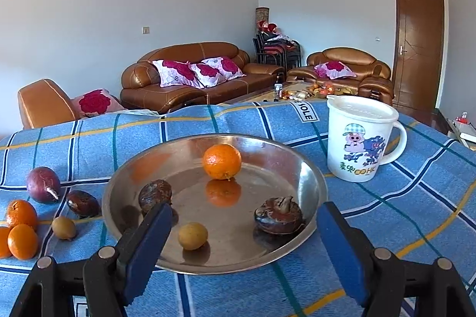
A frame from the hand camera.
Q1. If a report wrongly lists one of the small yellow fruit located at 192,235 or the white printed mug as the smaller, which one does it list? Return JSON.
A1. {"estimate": "the white printed mug"}

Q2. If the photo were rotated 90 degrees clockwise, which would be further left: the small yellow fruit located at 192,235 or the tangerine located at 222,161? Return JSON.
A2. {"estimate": "the small yellow fruit"}

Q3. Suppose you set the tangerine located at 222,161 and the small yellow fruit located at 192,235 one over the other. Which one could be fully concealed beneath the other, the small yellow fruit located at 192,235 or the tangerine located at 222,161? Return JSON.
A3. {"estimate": "the small yellow fruit"}

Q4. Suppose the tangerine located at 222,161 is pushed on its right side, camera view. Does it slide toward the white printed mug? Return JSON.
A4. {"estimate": "no"}

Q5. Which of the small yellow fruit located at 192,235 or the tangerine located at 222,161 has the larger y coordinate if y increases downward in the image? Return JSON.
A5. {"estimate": "the small yellow fruit"}

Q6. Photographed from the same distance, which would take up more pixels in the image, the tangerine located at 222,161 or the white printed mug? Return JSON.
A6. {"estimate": "the white printed mug"}

